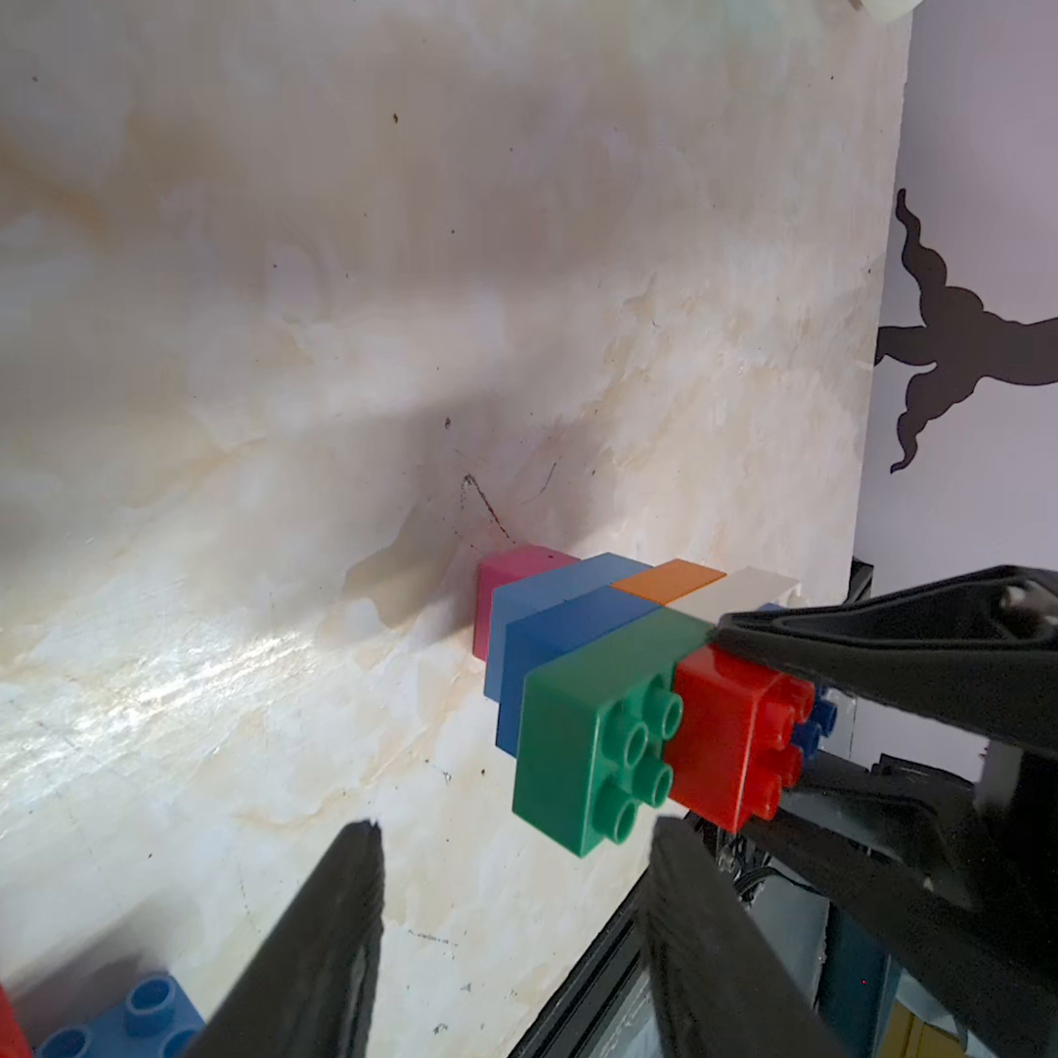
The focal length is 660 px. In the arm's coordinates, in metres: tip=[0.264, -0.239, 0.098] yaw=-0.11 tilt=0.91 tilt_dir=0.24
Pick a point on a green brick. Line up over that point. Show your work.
Green brick: pixel (598, 738)
Spot straight below the gripper: (220, 684)
Offset right in the image: about 0.038 m
Offset up in the image: about -0.001 m
Image right, in the arm's axes = (cos(yaw), sin(yaw)) = (cos(-0.11), sin(-0.11)) = (0.994, -0.110)
Image up, in the arm's axes = (-sin(yaw), cos(yaw)) = (0.110, 0.994)
Move = offset right * image right + offset up * image up = 0.038 * (0.994, -0.110) + (-0.001) * (0.110, 0.994) = (0.038, -0.005) m
Goal = tip + move = (0.264, -0.239) + (0.038, -0.005) = (0.302, -0.244) m
Length of the move = sqrt(0.038^2 + (-0.005)^2) = 0.038 m
Lined up before the move (within 0.02 m)? 0.038 >= 0.02, so no
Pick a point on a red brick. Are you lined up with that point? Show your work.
Red brick: pixel (731, 738)
Spot straight below the gripper: (220, 684)
Offset right in the image: about 0.068 m
Offset up in the image: about -0.010 m
Image right, in the arm's axes = (cos(yaw), sin(yaw)) = (cos(-0.11), sin(-0.11)) = (0.994, -0.110)
Image up, in the arm's axes = (-sin(yaw), cos(yaw)) = (0.110, 0.994)
Move = offset right * image right + offset up * image up = 0.068 * (0.994, -0.110) + (-0.010) * (0.110, 0.994) = (0.066, -0.017) m
Goal = tip + move = (0.264, -0.239) + (0.066, -0.017) = (0.330, -0.256) m
Length of the move = sqrt(0.066^2 + (-0.017)^2) = 0.068 m
Lined up (within 0.02 m)? 0.068 >= 0.02, so no
